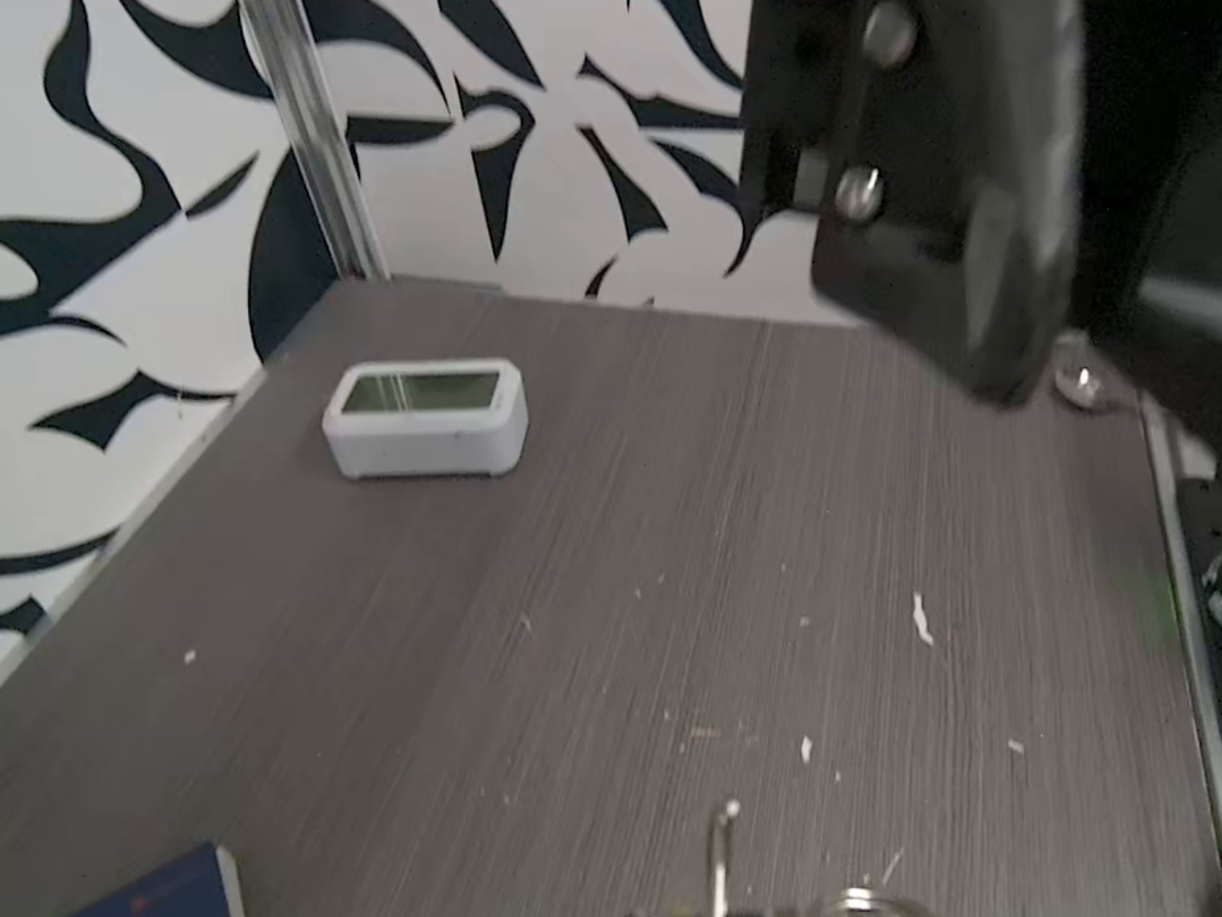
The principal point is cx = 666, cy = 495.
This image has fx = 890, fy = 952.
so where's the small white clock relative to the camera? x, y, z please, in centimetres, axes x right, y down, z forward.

(-20.2, -3.4, 63.2)

